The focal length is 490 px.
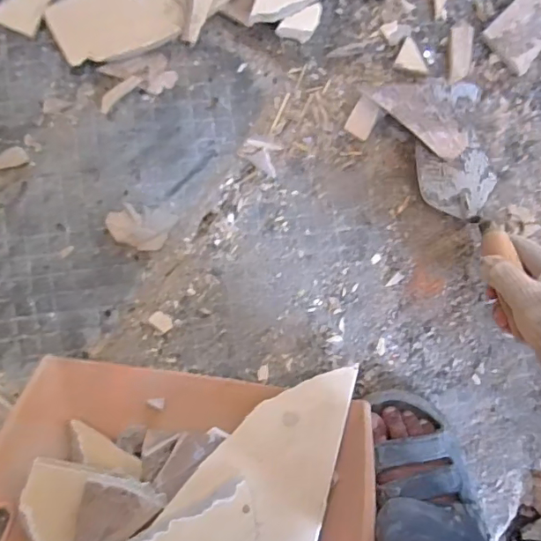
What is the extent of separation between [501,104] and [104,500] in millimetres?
634

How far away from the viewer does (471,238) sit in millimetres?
573

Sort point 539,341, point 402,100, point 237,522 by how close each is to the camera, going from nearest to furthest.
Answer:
1. point 539,341
2. point 237,522
3. point 402,100

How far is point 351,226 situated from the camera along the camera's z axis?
58.6cm

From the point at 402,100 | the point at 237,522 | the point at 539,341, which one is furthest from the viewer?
the point at 402,100

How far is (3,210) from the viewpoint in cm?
59.8

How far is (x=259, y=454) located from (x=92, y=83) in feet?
1.524

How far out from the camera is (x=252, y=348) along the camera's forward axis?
57.1 centimetres

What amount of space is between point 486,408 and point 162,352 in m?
0.387

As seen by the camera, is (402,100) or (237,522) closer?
(237,522)

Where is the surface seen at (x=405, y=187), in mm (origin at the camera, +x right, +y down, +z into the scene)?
(166, -99, 589)

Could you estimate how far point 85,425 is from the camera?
0.541 metres

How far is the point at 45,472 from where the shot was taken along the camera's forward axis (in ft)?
1.642

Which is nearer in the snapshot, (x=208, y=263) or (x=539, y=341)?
(x=539, y=341)

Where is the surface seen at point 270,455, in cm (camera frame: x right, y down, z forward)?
(0.2, 19.6, 50.4)

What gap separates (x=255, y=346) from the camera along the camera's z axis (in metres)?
0.571

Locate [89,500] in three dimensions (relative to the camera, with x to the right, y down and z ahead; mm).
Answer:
(-178, 231, 495)

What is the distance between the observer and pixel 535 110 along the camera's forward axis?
592 mm

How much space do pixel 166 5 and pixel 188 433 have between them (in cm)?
48.8

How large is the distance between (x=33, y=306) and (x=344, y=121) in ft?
1.373

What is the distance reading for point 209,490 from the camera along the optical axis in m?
0.496

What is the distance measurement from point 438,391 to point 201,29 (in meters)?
0.507

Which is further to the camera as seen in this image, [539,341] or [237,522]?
[237,522]
